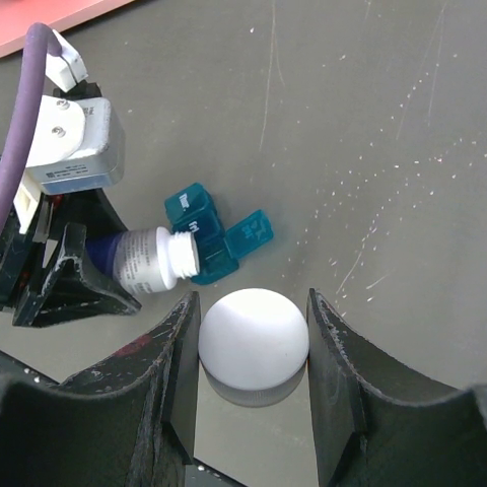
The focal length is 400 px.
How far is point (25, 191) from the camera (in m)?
0.19
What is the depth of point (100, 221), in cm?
30.1
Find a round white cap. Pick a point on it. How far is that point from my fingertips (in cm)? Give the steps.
Where the fingertips would meet: pixel (258, 300), depth ≈ 14.9 cm
Round white cap: pixel (254, 339), depth ≈ 13.2 cm
Ahead = object depth − fingertip depth = 13.2 − 14.9 = -1.7 cm
Right of the fingertips ≈ -0.1 cm
Down from the fingertips ≈ 1.0 cm
Total distance = √(ahead² + right² + down²) = √((-1.7)² + (-0.1)² + 1.0²) = 2.0 cm
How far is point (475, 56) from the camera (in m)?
0.34
